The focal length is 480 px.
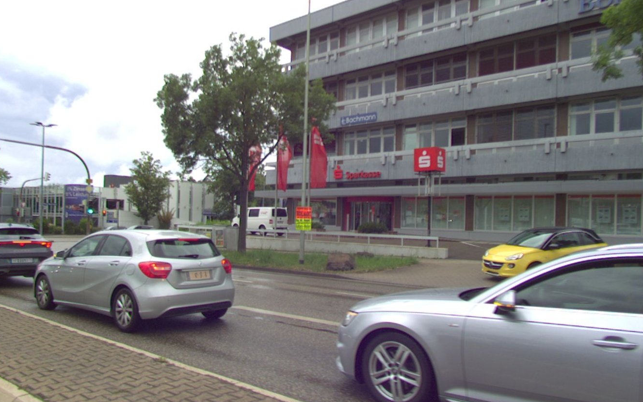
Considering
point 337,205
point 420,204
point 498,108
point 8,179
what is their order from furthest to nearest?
point 8,179
point 337,205
point 420,204
point 498,108

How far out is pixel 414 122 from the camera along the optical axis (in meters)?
33.1

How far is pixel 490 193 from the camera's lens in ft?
92.2

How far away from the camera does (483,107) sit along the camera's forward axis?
2896 centimetres

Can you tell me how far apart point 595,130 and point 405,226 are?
1274 cm

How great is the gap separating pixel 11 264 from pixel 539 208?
87.1ft

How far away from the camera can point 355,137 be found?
36.1 m

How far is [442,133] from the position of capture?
35.9 meters

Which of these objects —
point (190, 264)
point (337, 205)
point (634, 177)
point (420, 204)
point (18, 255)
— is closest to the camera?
point (190, 264)

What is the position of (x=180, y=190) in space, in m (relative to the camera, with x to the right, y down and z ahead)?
(-21.98, -1.61, 73.57)

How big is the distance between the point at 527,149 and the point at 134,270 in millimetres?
26675

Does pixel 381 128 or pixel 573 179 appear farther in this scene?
pixel 381 128

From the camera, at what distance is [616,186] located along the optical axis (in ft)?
79.5

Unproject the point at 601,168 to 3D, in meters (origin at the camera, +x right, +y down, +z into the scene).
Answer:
(13.80, -1.52, 25.26)

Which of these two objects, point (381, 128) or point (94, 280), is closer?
point (94, 280)

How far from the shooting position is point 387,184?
34313 millimetres

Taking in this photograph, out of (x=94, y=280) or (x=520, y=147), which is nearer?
(x=94, y=280)

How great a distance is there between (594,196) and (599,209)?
0.88m

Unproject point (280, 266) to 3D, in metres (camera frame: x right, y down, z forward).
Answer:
(-1.53, 2.35, 17.80)

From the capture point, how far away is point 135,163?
64.9m

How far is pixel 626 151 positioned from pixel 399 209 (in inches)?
521

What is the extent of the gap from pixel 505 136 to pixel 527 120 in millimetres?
1444

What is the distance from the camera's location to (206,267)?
272 inches
